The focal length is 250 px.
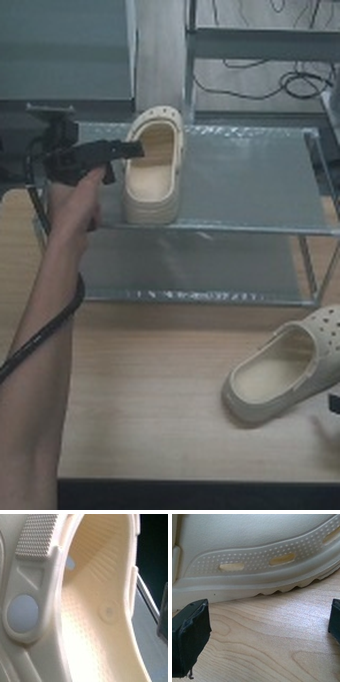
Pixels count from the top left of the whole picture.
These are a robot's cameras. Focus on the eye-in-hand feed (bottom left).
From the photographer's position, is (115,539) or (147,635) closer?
(115,539)

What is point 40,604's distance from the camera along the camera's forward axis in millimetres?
102

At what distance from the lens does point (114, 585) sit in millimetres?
171

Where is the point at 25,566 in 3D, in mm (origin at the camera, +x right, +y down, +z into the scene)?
(-26, -14, 107)

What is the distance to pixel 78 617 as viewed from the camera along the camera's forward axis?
0.18 meters

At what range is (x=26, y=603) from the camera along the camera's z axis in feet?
0.34

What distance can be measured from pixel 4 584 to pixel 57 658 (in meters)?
0.04

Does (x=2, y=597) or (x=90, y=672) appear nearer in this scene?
(x=2, y=597)

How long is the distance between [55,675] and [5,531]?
0.240ft

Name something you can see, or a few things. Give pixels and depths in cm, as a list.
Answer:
- cream clog (56, 611): 10.4 cm

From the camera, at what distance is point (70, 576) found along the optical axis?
7.39 inches

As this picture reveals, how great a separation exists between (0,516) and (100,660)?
106 millimetres

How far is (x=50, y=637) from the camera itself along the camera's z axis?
0.10 meters

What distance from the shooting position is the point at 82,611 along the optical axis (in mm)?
179

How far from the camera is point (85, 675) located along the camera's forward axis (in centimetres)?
15.5

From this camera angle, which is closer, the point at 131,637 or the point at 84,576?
the point at 131,637

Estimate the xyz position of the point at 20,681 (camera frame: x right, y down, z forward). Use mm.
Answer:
(-28, 36, 105)
